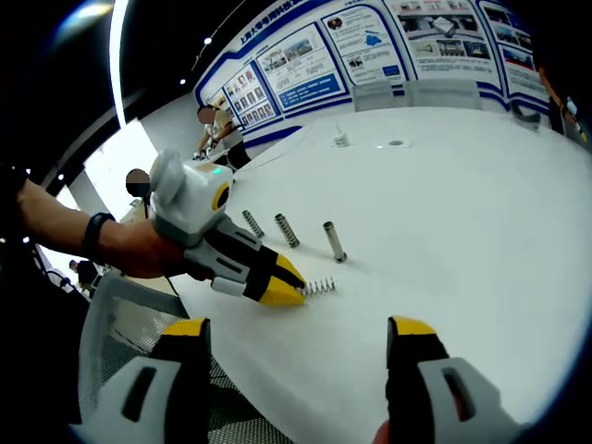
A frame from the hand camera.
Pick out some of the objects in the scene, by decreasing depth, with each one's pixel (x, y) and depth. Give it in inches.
blue white poster board: [249, 99]; 107.8 in
grey mesh chair: [374, 95]; 59.6 in

